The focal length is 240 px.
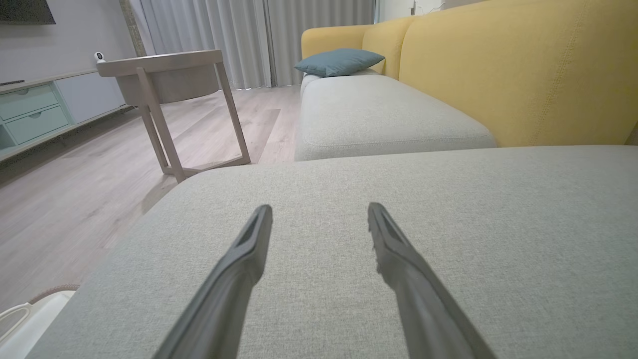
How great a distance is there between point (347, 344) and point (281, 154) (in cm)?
133.4

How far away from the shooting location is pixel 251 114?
2258 mm

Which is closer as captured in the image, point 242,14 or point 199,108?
point 199,108

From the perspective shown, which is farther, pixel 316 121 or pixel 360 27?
pixel 360 27

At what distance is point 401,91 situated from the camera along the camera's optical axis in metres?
1.02

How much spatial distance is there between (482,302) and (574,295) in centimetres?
8.4

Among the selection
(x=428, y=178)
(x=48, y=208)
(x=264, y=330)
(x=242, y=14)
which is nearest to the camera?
(x=264, y=330)

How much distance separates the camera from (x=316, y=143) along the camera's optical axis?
0.67 meters

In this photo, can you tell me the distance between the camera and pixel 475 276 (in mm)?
227

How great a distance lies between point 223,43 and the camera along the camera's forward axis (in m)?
3.29

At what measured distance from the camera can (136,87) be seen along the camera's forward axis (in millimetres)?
834

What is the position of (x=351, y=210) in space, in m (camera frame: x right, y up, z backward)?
(0.042, -0.027, -0.322)

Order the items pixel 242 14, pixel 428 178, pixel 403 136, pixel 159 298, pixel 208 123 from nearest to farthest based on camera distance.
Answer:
pixel 159 298
pixel 428 178
pixel 403 136
pixel 208 123
pixel 242 14

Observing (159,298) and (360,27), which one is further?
(360,27)

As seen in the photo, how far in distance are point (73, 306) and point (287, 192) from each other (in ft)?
0.92

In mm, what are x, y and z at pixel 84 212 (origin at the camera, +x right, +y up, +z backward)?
(-1043, -99, -1043)

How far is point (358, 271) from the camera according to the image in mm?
242

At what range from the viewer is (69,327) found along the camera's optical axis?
0.735 feet

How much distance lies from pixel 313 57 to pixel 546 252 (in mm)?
1868

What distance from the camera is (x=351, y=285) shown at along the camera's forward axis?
0.23 meters

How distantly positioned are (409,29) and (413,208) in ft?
4.81

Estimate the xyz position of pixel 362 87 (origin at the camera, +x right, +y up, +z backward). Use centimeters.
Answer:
(20.1, 47.8, -112.7)

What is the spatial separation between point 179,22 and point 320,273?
4.17 m
